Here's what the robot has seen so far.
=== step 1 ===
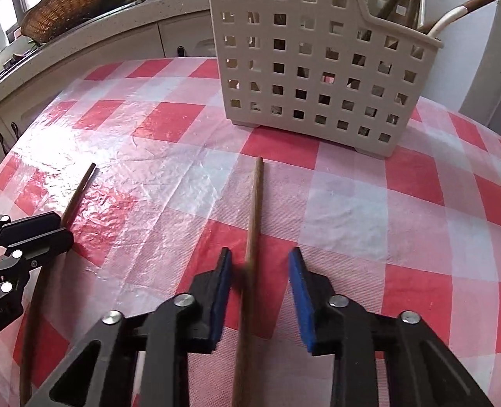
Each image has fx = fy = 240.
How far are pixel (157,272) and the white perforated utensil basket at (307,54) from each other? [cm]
16.0
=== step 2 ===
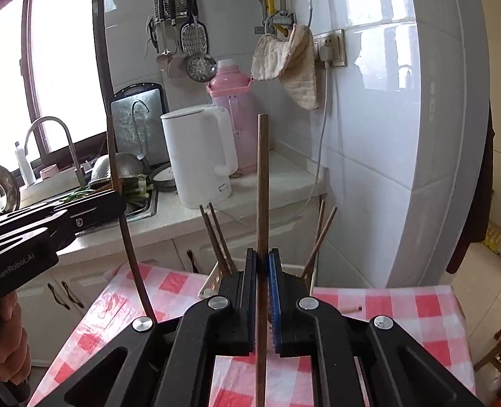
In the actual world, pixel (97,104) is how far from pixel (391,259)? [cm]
133.8
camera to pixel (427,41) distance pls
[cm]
24.1
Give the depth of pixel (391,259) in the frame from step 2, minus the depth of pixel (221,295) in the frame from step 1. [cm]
37.3
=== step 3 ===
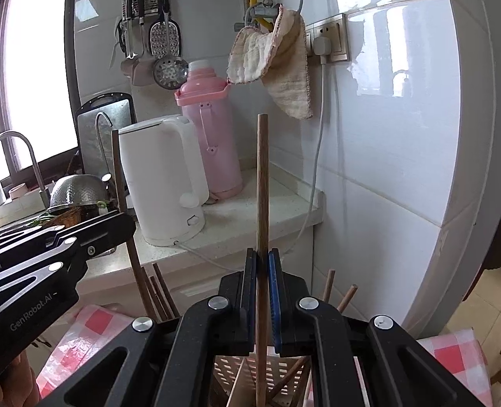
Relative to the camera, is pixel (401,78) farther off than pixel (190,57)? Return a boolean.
False
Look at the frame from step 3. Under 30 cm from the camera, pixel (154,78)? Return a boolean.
False
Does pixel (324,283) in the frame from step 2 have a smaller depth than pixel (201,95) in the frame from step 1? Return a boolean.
False
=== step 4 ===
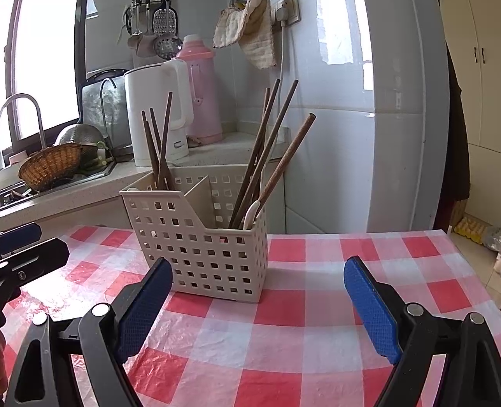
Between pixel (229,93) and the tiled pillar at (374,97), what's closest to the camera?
tiled pillar at (374,97)
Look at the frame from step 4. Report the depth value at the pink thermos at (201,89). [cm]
65.0
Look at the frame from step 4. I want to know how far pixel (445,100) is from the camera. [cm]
36.1
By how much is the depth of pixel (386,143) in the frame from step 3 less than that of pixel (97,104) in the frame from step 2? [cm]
63.4
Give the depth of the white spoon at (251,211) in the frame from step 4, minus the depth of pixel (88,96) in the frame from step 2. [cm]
-70.6
